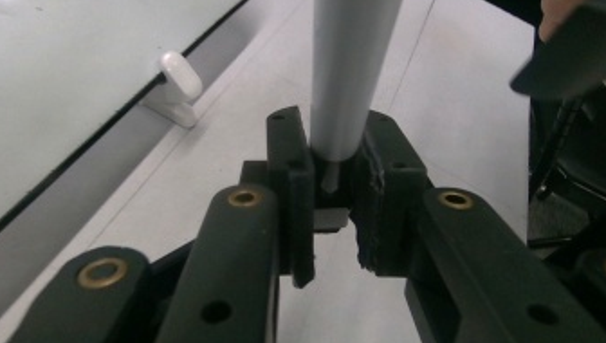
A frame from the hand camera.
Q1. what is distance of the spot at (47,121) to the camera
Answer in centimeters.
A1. ~14 cm

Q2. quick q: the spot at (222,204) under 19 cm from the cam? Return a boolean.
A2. true

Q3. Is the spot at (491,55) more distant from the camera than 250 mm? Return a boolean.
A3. true

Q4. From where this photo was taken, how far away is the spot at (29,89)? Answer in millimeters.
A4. ~132 mm

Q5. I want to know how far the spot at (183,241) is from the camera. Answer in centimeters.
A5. ~17 cm

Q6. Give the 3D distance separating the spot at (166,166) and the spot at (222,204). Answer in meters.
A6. ~0.12 m

